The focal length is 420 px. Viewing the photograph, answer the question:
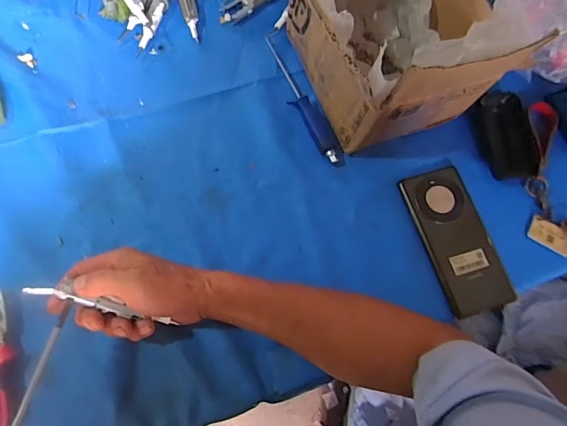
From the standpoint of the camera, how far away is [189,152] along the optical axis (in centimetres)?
48.2

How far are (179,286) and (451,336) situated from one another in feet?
0.805

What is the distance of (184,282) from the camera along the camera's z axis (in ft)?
1.196

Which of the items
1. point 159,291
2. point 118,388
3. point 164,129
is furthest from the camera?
point 164,129

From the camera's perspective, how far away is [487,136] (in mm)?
529

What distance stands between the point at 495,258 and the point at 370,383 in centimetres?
19.8

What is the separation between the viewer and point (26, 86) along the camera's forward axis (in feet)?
1.573

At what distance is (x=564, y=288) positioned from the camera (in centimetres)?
89.2

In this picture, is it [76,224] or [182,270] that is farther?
[76,224]

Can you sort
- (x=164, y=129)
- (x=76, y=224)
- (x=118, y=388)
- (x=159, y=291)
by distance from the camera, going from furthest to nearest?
(x=164, y=129)
(x=76, y=224)
(x=118, y=388)
(x=159, y=291)

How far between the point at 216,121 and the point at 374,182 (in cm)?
20.1

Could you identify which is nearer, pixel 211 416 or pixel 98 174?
pixel 211 416

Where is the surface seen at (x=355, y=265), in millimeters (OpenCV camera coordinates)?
(77, 57, 465)

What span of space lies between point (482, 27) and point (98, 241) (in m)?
0.441

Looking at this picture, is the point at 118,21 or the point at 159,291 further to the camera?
the point at 118,21

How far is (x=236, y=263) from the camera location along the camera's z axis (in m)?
0.449

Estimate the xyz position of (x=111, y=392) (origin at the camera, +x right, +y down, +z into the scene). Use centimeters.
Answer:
(-16.4, 17.0, 39.0)

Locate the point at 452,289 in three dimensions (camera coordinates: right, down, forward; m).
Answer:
(0.180, 0.082, 0.465)

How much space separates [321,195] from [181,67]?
23.6cm

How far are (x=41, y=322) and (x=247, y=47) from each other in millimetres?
396

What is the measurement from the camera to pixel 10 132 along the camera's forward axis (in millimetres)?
461

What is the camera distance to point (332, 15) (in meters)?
0.432

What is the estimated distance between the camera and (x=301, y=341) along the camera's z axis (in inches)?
15.43
